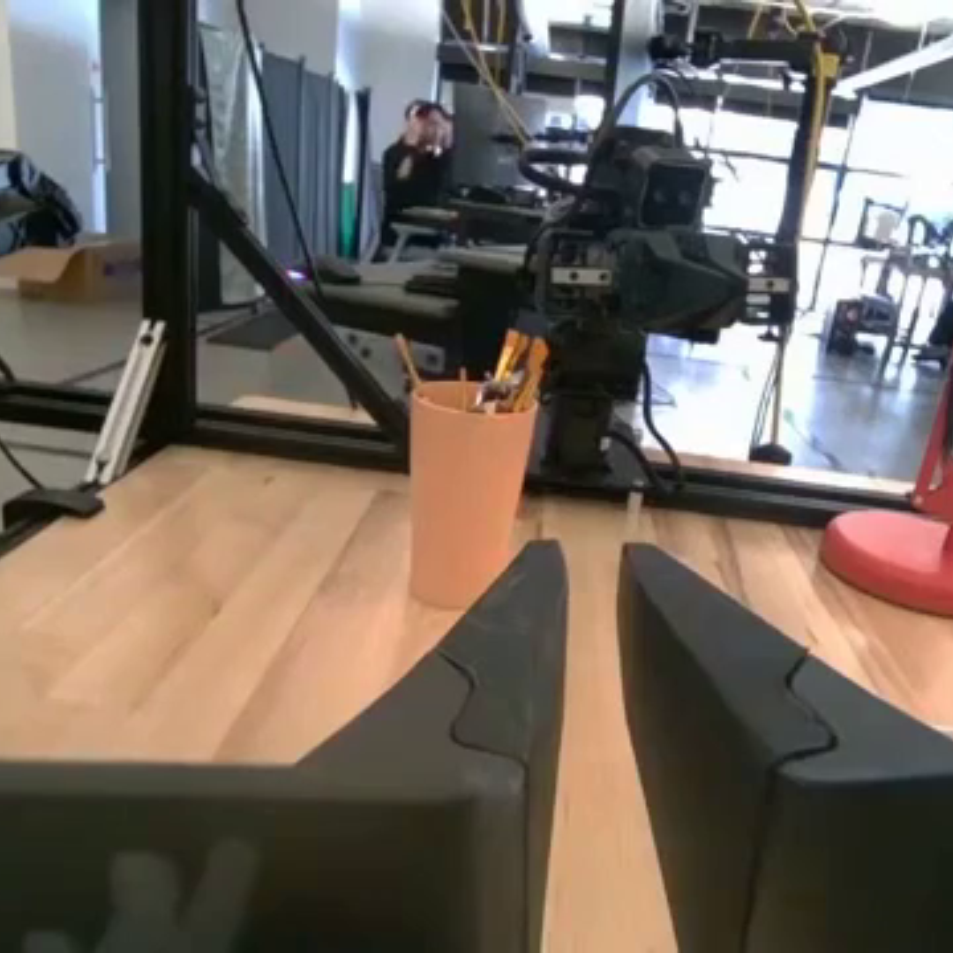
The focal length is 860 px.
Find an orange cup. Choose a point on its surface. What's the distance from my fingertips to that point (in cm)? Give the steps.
Where the fingertips would meet: pixel (606, 628), depth ≈ 10.9 cm
Orange cup: pixel (467, 446), depth ≈ 49.3 cm
Ahead = object depth − fingertip depth = 49.3 − 10.9 = 38.4 cm
Right of the fingertips ≈ -4.3 cm
Down from the fingertips ≈ -3.9 cm
Distance = √(ahead² + right² + down²) = √(38.4² + (-4.3)² + (-3.9)²) = 38.8 cm
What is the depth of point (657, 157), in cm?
56.2
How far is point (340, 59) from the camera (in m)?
5.448
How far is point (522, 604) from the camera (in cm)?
8.5
